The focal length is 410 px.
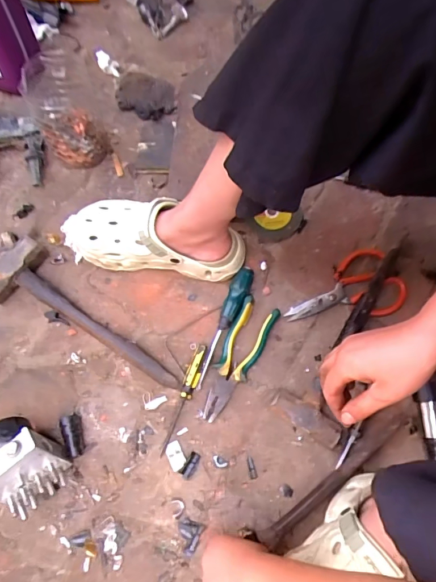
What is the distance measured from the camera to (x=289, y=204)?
0.393 meters

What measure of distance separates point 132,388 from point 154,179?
352 mm

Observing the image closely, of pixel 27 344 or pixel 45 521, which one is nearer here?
pixel 45 521

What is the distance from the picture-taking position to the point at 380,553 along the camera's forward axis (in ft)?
1.354

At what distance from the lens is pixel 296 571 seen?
35.4cm

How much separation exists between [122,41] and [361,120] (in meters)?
0.661

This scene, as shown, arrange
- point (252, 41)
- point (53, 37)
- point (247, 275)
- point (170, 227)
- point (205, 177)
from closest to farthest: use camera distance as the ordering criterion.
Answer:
point (252, 41) < point (205, 177) < point (170, 227) < point (247, 275) < point (53, 37)

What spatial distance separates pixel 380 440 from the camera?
56.6 cm

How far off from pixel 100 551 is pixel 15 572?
0.105 metres

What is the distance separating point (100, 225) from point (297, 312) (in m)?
0.326

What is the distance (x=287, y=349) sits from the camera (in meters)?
0.619

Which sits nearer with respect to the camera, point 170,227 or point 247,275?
point 170,227

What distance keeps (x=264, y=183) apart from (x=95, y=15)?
2.212 ft

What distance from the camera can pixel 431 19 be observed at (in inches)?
9.77

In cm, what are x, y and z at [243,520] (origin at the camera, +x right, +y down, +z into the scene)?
(3.4, 30.4, 53.7)

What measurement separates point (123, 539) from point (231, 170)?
1.581 ft

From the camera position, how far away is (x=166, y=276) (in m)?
0.650

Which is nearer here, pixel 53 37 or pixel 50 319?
pixel 50 319

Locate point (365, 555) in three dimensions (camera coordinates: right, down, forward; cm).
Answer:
(15.4, 27.5, 41.7)

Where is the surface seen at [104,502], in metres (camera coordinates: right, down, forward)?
(-0.151, 0.283, 0.547)

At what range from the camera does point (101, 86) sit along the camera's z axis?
750mm

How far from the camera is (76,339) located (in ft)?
2.033

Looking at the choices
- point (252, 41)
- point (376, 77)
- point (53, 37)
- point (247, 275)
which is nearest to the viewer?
point (376, 77)
